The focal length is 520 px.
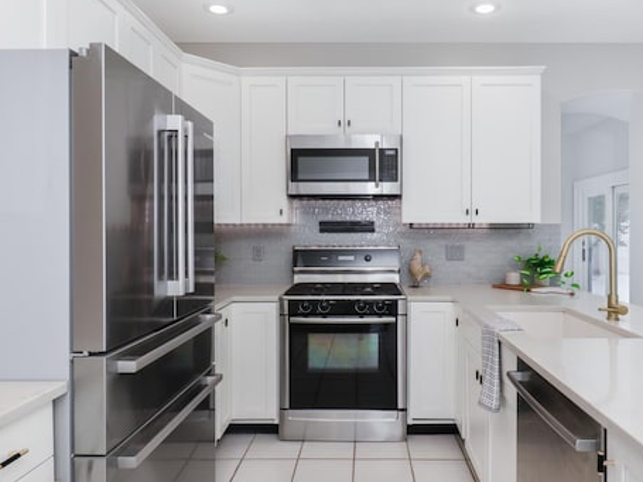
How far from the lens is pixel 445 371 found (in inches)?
121

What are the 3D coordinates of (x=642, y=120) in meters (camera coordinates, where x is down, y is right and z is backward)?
(-0.94, 2.51, -3.96)

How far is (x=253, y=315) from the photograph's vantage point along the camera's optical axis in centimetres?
316

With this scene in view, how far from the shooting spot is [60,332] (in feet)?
4.55

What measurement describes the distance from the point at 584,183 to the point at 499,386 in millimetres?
4888

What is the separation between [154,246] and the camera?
1.68 metres

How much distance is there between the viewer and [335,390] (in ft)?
10.1

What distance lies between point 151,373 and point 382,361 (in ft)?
5.47

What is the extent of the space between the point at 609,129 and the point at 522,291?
3.11 meters

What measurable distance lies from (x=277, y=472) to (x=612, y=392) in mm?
2039

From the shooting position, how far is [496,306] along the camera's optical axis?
2649mm

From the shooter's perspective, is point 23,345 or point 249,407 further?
point 249,407

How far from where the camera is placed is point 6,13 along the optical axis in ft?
5.59

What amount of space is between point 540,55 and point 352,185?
165 cm

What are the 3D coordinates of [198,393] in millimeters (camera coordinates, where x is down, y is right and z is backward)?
(596, -477, -2040)

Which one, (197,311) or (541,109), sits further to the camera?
(541,109)

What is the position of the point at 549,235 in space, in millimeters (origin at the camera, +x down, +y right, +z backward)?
(-39, 1617, -3609)

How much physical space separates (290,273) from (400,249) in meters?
0.80

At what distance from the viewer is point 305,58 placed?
3674mm

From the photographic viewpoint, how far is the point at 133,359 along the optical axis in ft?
4.84

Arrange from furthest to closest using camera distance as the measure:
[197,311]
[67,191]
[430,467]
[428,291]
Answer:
[428,291] > [430,467] > [197,311] > [67,191]

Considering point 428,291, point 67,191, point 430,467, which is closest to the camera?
point 67,191
